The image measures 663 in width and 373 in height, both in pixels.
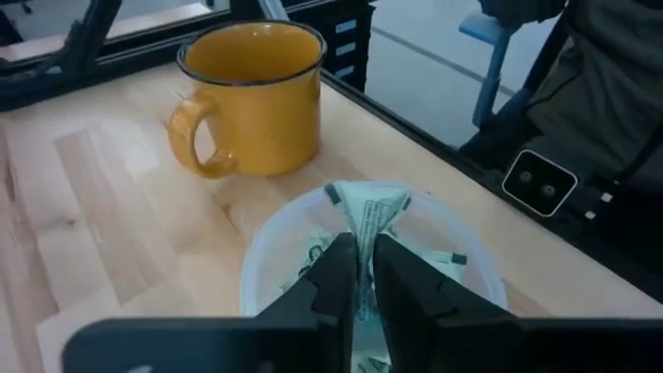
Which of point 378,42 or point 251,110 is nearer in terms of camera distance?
point 251,110

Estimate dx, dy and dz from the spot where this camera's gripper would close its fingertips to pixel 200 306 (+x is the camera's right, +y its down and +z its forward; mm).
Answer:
(-96, 55, 104)

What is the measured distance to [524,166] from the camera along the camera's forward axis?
24.9 centimetres

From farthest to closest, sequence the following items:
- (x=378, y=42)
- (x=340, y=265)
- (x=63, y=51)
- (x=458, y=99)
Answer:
(x=378, y=42)
(x=458, y=99)
(x=63, y=51)
(x=340, y=265)

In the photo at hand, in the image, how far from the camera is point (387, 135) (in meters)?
0.335

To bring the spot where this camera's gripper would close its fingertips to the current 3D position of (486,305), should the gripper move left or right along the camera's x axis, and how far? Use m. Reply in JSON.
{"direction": "right", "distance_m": 0.018}

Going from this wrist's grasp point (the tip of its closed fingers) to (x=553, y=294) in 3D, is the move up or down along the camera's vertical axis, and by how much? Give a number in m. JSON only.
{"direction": "down", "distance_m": 0.051}

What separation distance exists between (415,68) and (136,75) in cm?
180.7

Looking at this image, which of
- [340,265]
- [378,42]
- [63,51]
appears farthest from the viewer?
[378,42]

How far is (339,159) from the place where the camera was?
0.310m

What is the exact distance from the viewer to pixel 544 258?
24.1 cm

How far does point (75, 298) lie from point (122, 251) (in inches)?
1.55

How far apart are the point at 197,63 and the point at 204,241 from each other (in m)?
0.136

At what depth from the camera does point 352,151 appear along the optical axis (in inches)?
12.48

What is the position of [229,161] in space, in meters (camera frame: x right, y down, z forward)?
(-0.085, -0.023, 0.270)

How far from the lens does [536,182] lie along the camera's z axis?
0.246 m

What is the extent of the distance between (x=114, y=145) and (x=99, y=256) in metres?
0.127

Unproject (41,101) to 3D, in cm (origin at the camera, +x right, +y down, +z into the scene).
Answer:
(-32.0, -9.7, 36.3)

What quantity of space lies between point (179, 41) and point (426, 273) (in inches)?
18.39

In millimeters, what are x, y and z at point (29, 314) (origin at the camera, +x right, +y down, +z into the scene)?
(-191, 78, 208)

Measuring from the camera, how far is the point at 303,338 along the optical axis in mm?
35

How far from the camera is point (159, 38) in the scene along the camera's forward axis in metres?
0.441

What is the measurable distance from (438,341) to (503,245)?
0.733 feet

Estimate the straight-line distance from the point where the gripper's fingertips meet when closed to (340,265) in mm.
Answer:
30

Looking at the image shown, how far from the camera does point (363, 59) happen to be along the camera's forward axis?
632 millimetres

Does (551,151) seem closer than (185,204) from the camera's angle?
Yes

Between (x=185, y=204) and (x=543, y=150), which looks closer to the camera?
(x=543, y=150)
